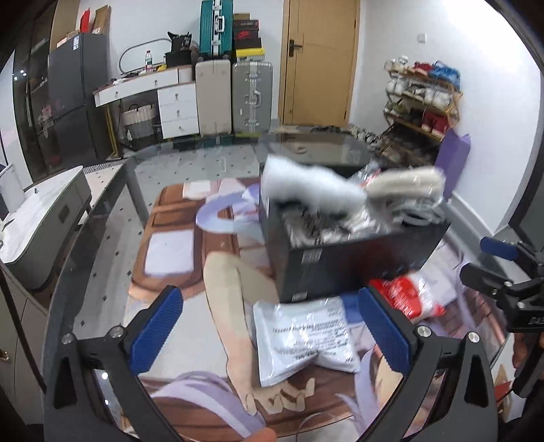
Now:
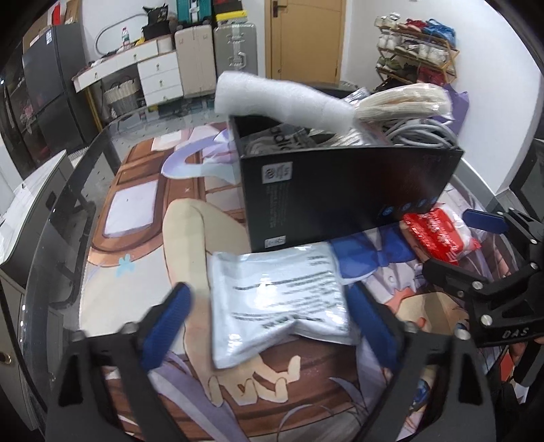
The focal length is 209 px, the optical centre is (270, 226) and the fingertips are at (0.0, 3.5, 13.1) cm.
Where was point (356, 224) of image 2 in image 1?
[360, 282]
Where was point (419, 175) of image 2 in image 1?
[411, 248]
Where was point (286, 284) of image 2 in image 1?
[310, 329]
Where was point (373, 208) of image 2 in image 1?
[373, 272]
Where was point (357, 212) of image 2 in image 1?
[360, 276]
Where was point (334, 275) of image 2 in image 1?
[343, 322]
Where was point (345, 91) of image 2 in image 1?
[358, 166]
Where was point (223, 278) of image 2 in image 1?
[264, 322]
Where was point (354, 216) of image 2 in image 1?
[358, 278]
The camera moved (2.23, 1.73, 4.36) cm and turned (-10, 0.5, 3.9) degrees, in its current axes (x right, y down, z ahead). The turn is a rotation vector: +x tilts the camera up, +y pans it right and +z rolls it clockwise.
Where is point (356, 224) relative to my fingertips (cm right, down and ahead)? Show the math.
In image 1: (360, 282)
Lens distortion: too large to triangulate
Depth ≈ 13.7 cm
Right of the camera ≈ 6.0 cm
Down from the camera ≈ -0.1 cm
Offset = (right, down, depth) - fingertips = (6.0, -0.1, 13.7) - (0.0, 3.5, 13.1) = (6.0, -3.6, 0.6) cm
Would the fingertips close on that exact spot? no
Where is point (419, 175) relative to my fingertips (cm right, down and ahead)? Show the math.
In image 1: (411, 248)
Lens distortion: too large to triangulate
Depth ≈ 11.3 cm
Right of the camera ≈ 10.1 cm
Down from the camera ≈ -3.4 cm
Offset = (right, down, depth) - fingertips = (10.1, -3.4, 11.3) - (0.0, 3.5, 13.1) = (10.1, -6.9, -1.8) cm
Would the fingertips close on that exact spot? no
